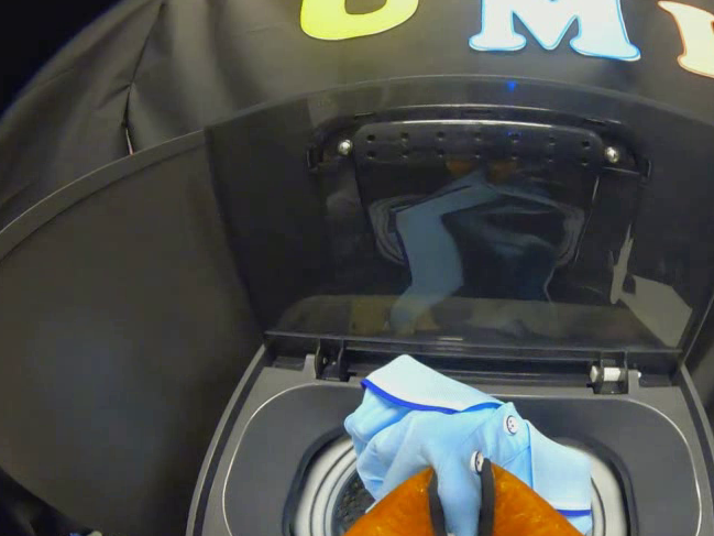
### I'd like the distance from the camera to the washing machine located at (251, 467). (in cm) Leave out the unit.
21.5

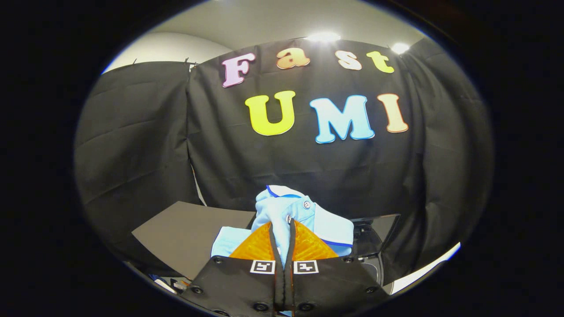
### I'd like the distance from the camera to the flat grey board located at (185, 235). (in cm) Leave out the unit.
26.2

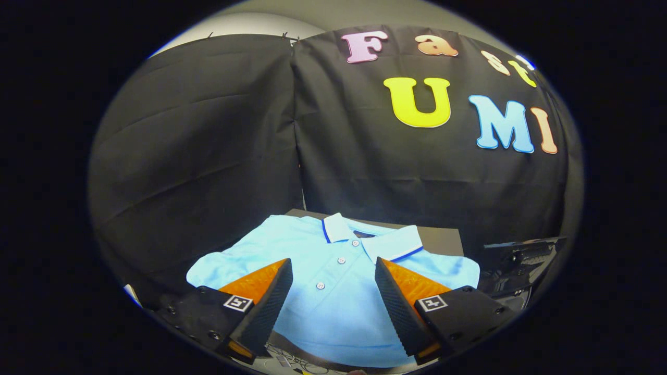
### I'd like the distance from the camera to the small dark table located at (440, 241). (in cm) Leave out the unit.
23.5

